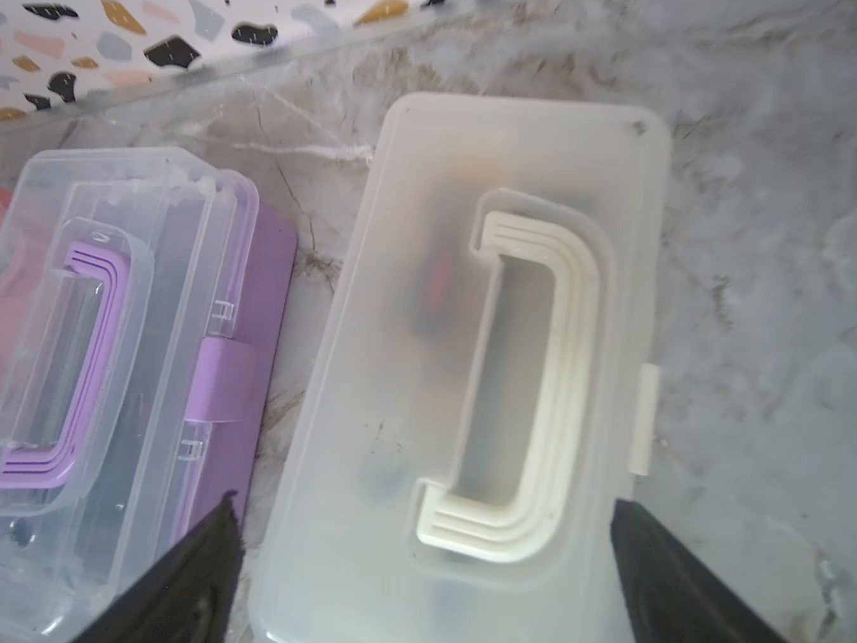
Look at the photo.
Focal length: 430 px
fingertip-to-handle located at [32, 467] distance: 24.9cm
